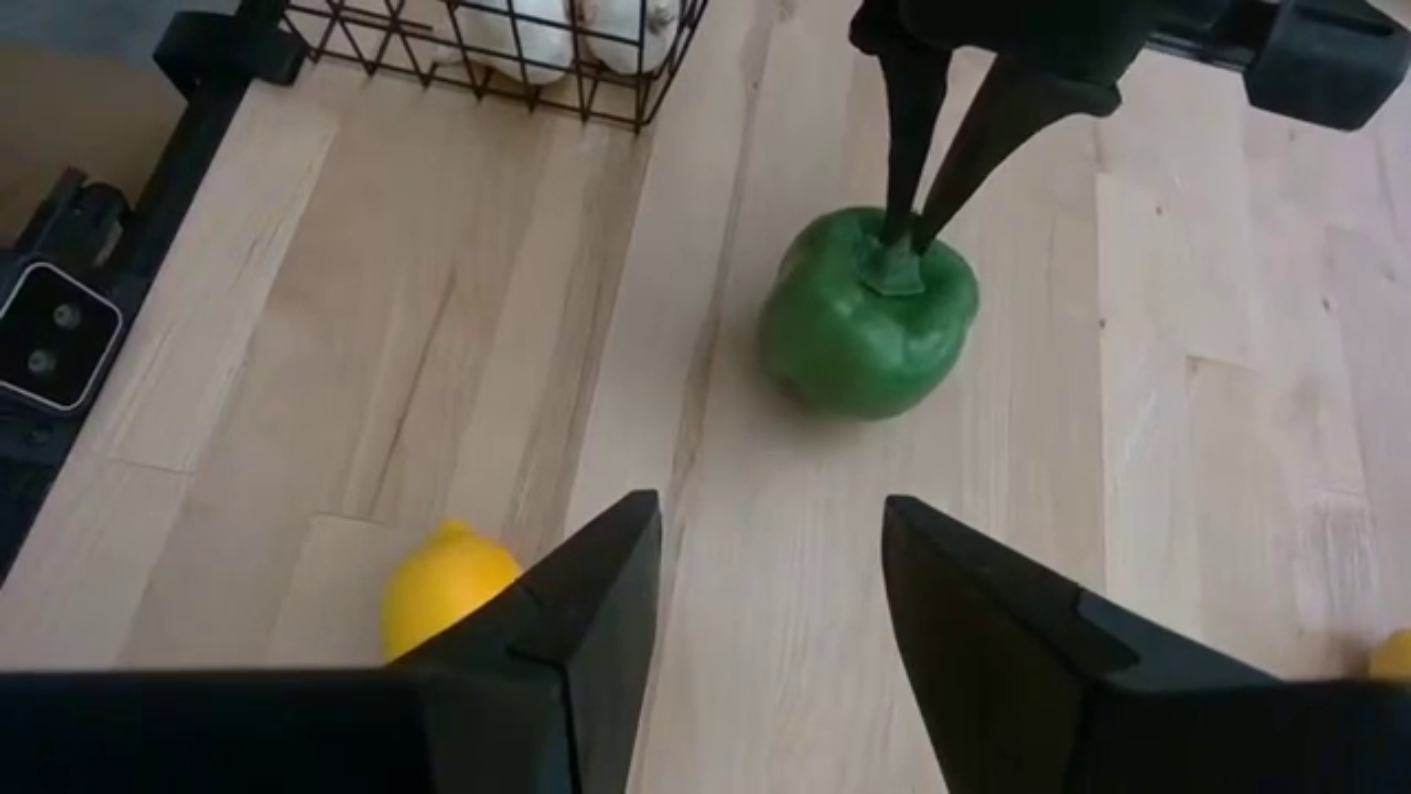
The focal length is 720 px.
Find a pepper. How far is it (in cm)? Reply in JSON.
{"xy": [867, 331], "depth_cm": 24.8}
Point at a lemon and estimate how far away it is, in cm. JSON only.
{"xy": [448, 592], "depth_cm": 22.5}
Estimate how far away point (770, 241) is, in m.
0.338
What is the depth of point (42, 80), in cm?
31.2
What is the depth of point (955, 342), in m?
0.259
